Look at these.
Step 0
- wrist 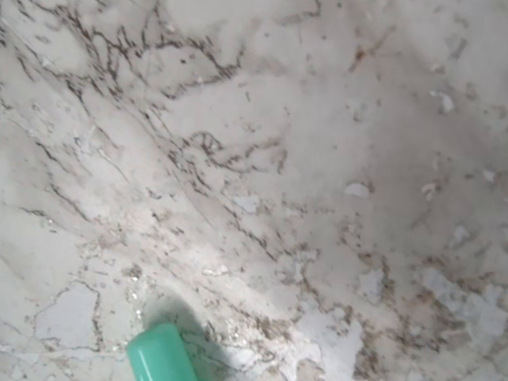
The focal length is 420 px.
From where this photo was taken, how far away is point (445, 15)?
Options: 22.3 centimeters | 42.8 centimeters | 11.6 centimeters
11.6 centimeters
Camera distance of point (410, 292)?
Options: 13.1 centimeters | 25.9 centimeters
13.1 centimeters
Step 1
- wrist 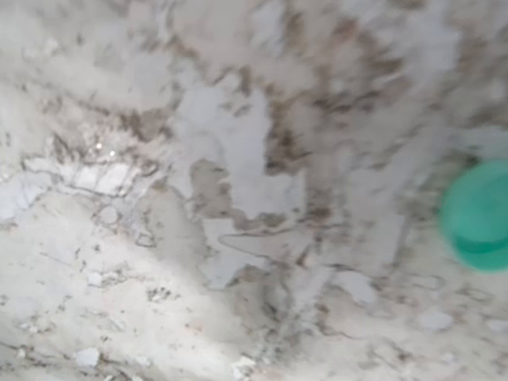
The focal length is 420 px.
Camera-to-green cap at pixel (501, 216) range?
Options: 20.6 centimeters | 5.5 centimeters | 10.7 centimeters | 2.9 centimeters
10.7 centimeters
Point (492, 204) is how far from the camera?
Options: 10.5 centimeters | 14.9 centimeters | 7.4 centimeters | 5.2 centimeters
10.5 centimeters
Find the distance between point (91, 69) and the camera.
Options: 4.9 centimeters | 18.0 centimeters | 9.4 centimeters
9.4 centimeters
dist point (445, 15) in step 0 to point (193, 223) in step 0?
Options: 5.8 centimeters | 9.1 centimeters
9.1 centimeters
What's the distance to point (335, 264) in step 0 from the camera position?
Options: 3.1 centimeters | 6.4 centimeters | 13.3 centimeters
13.3 centimeters
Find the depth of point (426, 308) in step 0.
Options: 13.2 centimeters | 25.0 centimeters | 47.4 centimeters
13.2 centimeters
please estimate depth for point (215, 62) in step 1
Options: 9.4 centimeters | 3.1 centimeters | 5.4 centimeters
9.4 centimeters
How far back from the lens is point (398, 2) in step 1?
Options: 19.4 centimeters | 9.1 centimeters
9.1 centimeters
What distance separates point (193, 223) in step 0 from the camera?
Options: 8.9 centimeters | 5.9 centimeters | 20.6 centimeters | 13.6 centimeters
13.6 centimeters
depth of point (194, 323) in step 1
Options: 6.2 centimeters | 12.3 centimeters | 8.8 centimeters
12.3 centimeters
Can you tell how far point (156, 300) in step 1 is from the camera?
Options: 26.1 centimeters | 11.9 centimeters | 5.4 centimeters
11.9 centimeters
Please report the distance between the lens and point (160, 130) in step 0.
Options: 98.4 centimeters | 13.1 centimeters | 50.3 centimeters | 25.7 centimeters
13.1 centimeters
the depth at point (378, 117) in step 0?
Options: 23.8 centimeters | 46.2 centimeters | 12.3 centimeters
12.3 centimeters
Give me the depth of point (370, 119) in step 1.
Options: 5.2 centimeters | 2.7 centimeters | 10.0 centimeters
10.0 centimeters
